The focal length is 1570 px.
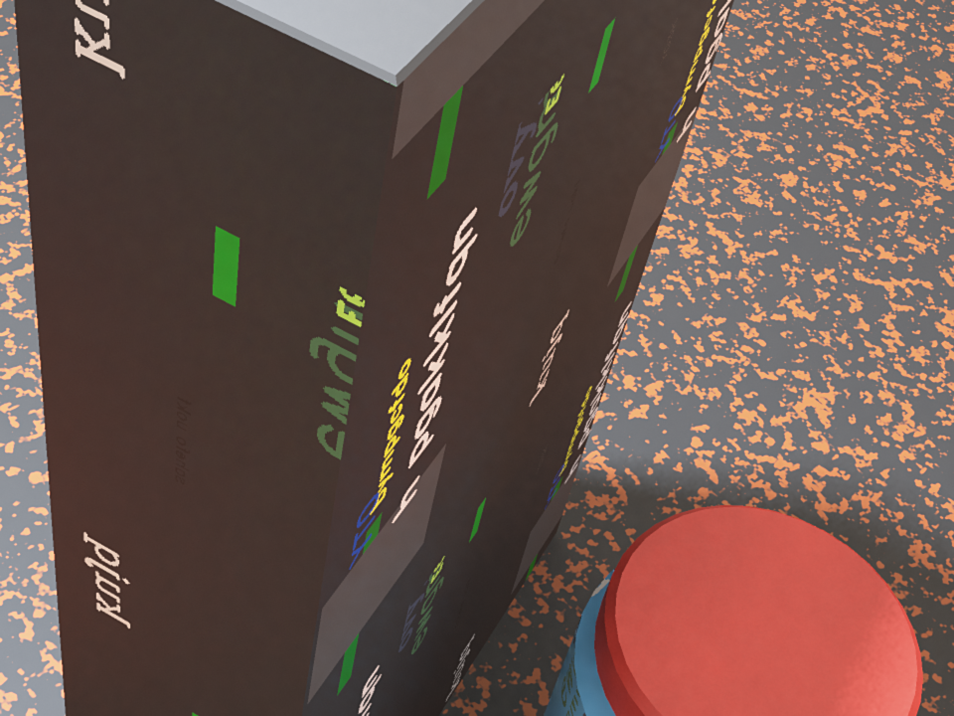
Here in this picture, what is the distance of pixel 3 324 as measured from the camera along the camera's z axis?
53.4 cm

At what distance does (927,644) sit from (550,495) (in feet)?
0.467

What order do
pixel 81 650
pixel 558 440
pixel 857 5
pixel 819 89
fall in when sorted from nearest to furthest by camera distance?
pixel 81 650, pixel 558 440, pixel 819 89, pixel 857 5

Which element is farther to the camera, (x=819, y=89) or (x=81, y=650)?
(x=819, y=89)

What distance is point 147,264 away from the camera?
0.230 m

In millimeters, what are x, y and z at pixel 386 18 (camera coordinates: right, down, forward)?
(-11, -41, 192)

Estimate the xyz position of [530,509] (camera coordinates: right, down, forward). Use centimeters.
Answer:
(1.5, 4.2, 43.6)

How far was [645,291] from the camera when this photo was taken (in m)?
0.594

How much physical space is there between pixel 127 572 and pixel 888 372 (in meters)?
0.367

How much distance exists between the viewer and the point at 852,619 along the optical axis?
1.181 ft

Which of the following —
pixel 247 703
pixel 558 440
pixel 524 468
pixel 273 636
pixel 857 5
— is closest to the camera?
pixel 273 636

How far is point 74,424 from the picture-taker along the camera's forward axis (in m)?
0.269

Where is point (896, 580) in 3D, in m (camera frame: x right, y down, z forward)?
(0.139, 0.074, 0.522)

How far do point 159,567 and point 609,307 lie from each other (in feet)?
0.507

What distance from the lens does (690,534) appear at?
0.369 meters

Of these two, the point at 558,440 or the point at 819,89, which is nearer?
the point at 558,440

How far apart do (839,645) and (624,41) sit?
0.153 meters

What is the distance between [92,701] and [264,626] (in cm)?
7.6

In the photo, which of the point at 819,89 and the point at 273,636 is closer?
the point at 273,636

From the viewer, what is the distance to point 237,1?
0.190m

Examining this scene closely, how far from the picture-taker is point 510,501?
0.399 meters

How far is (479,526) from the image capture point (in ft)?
1.229

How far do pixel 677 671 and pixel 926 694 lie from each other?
18.3 cm
